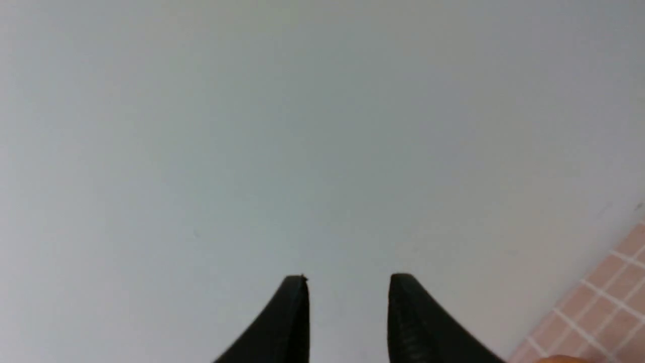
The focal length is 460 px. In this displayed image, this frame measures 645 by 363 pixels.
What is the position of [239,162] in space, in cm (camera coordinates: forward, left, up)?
(36.5, 7.4, 2.2)

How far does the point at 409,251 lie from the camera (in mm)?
397

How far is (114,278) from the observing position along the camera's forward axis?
1.235ft

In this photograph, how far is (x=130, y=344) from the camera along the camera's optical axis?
0.391 meters

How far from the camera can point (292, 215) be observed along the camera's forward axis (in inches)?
14.90

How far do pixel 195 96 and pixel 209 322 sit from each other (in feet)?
0.623

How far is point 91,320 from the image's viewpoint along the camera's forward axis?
0.384 meters

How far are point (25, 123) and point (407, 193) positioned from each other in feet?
1.003

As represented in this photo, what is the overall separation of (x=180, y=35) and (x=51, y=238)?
0.195 metres

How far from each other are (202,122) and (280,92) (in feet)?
0.214

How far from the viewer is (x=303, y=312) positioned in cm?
10.2

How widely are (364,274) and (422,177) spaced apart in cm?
9.7

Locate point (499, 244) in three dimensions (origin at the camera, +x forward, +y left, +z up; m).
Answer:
(0.405, -0.147, -0.049)

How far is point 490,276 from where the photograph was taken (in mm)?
410

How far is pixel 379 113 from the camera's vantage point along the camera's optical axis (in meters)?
0.369

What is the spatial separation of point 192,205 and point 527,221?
28.6cm

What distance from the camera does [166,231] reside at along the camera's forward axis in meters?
0.372

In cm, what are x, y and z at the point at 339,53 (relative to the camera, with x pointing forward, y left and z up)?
(35.7, -0.6, 10.7)
